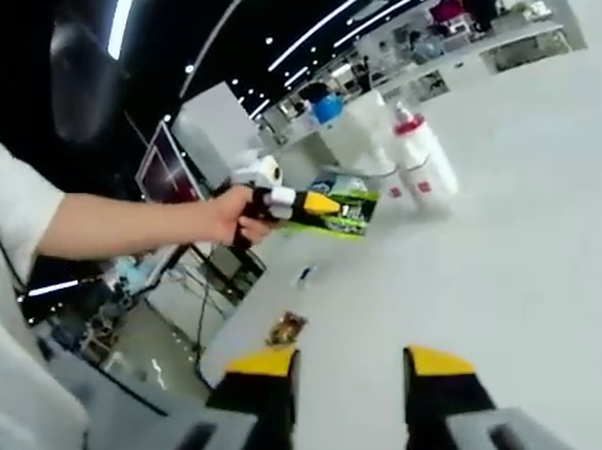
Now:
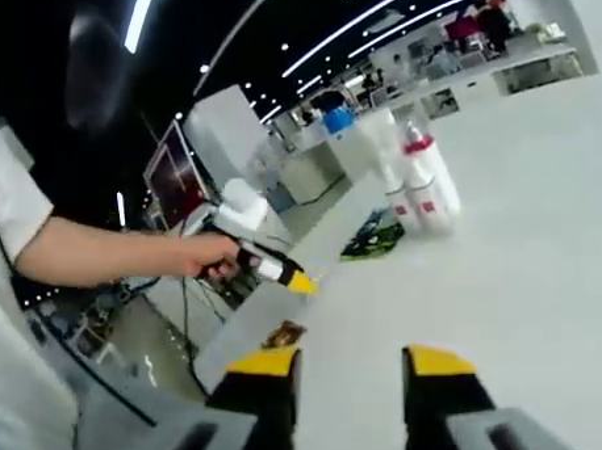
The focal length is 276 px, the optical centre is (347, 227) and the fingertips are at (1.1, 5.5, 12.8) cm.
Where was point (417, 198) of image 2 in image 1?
[412, 179]
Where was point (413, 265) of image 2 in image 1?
[412, 247]
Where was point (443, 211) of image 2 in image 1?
[440, 191]
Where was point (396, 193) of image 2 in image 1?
[390, 175]
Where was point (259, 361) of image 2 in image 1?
[257, 361]
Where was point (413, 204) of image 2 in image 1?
[408, 185]
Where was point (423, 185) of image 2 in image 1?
[418, 165]
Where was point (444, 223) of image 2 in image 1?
[441, 204]
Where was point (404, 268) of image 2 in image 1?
[403, 251]
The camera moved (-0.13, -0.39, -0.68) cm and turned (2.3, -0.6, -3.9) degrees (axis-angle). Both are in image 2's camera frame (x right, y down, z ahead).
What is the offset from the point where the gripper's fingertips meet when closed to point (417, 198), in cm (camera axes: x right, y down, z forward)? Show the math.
Same point in image 1: (412, 179)
Lens distortion: small
With the camera's turn undone = (412, 179) rotated by (-2.3, 0.6, 3.9) degrees = (417, 195)
Shift in y = 195 - 198 = -3 px, too small to triangulate
Depth by eye ≈ 35.1 cm
Right of the camera ≈ 9.2 cm
Down from the camera ≈ -3.7 cm
From the fingertips = (right, down, depth) - fingertips = (9.2, -3.7, 35.1) - (1.1, 5.5, 12.8) = (8.1, -9.2, 22.3) cm
Between the fingers? no
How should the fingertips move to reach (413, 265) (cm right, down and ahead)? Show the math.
Same point in image 1: (412, 247)
Lens distortion: small
With the camera's turn undone = (412, 247) rotated by (-2.3, 0.6, 3.9) degrees = (413, 263)
Shift in y = 263 - 265 = -2 px, too small to triangulate
Depth by eye ≈ 35.0 cm
Right of the camera ≈ 8.6 cm
Down from the camera ≈ 5.1 cm
From the fingertips = (right, down, depth) - fingertips = (8.6, 5.1, 35.0) - (1.1, 5.5, 12.8) = (7.5, -0.4, 22.2) cm
Between the fingers? no
